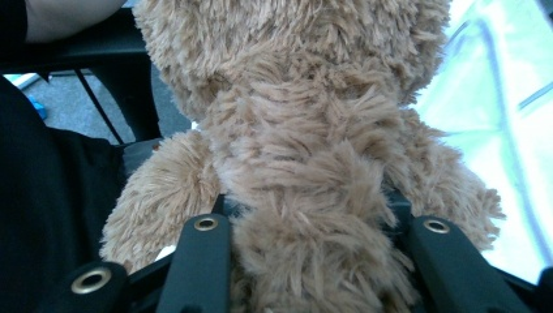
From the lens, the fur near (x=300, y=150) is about 7.9 centimetres away.
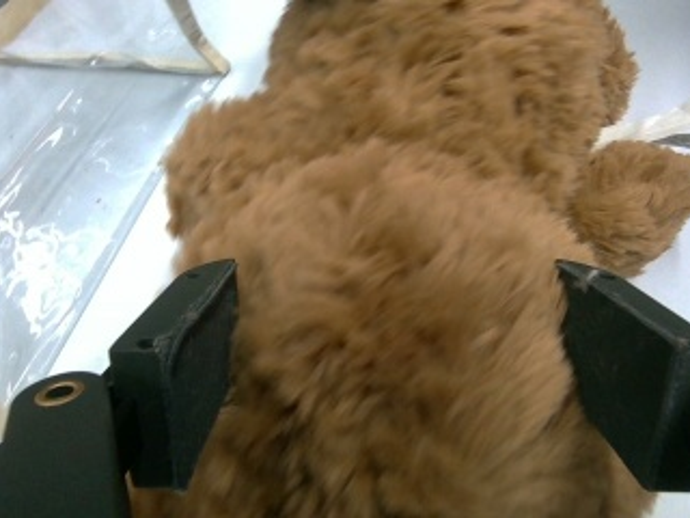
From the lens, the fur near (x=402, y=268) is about 9.0 centimetres away.
